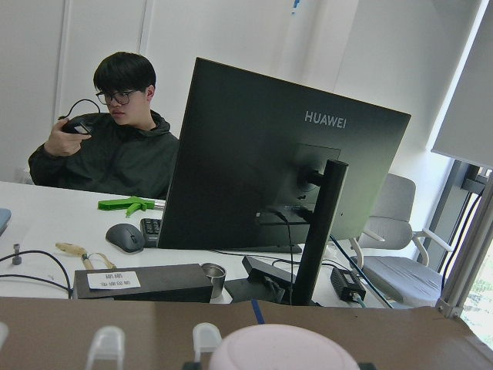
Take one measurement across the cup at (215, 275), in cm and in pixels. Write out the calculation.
Physical span ≈ 6.5 cm
Edge pixels: (212, 263), (221, 293)
Span in pixels = √((221 - 212)² + (293 - 263)²) = 31 px
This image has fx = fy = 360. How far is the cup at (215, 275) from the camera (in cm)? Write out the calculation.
Distance = focal length · physical span / span in pixels = 360 · 6.5 / 31 = 75.5 cm
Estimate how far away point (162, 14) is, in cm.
210.5
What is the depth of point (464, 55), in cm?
195.8
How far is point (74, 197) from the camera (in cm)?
104.0
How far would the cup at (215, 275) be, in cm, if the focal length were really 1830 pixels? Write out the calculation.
Distance = focal length · physical span / span in pixels = 1830 · 6.5 / 31 = 383.7 cm
